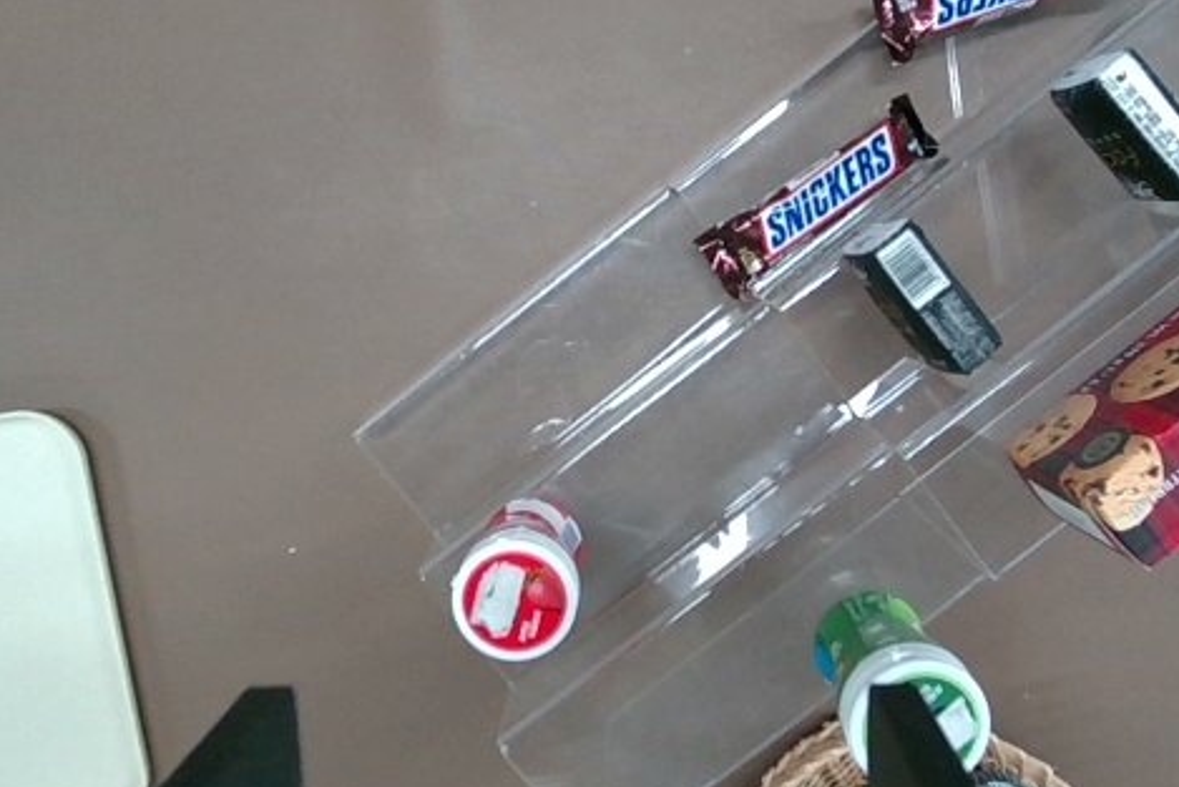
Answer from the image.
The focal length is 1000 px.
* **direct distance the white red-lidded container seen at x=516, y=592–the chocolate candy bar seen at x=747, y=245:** 8 inches
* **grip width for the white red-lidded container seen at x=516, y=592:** 2 inches
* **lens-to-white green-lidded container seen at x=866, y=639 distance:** 16 inches
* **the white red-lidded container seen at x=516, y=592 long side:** 3 inches
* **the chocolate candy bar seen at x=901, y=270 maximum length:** 3 inches
